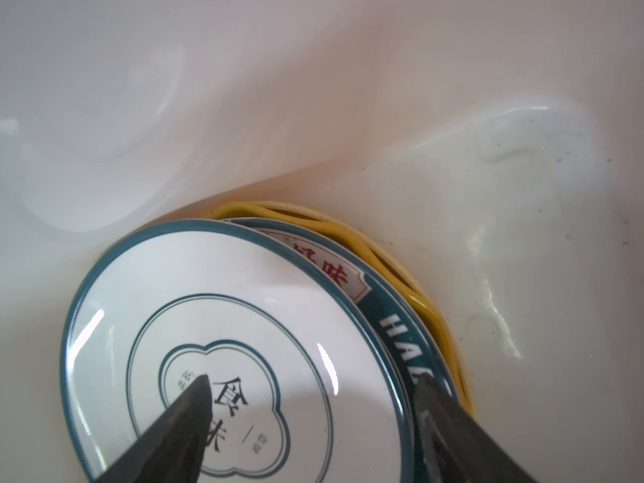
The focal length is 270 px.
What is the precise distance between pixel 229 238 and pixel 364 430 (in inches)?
3.73

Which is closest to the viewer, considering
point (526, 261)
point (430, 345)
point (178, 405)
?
point (178, 405)

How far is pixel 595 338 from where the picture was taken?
12.6 centimetres

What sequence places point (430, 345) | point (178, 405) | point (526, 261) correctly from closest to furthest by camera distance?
point (178, 405) < point (430, 345) < point (526, 261)

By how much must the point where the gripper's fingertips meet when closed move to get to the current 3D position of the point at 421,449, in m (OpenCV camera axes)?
(0.034, 0.010, -0.012)

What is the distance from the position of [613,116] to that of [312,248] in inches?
5.12

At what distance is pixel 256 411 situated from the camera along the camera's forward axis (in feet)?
0.445

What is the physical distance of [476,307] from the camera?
0.449 ft

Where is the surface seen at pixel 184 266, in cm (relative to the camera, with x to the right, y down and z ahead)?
(-6.5, 1.1, 12.6)

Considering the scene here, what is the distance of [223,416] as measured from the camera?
0.141 meters

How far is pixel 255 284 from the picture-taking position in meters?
0.119

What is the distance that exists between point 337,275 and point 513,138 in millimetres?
96

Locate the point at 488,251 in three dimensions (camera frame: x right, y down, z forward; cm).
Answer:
(7.8, 0.4, 13.2)

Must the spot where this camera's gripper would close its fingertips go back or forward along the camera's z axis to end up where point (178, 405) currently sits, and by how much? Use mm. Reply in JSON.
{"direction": "back", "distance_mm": 19}

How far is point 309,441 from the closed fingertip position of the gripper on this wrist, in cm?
5.2

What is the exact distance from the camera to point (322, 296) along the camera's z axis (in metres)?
0.109

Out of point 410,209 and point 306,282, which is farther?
point 410,209

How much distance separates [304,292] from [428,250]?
0.224ft

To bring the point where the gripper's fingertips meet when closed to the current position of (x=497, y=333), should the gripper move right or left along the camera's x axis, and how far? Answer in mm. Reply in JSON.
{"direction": "right", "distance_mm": 89}

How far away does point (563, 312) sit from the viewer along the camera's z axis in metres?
0.128

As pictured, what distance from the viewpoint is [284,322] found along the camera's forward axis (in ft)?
0.397

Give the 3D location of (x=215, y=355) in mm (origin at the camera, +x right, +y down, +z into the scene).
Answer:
(-54, 54, 137)

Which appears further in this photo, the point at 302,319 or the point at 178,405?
the point at 302,319

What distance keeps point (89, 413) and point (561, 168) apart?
26.6 cm

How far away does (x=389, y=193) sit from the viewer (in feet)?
0.457

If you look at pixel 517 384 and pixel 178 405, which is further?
pixel 517 384

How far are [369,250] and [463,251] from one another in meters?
0.051
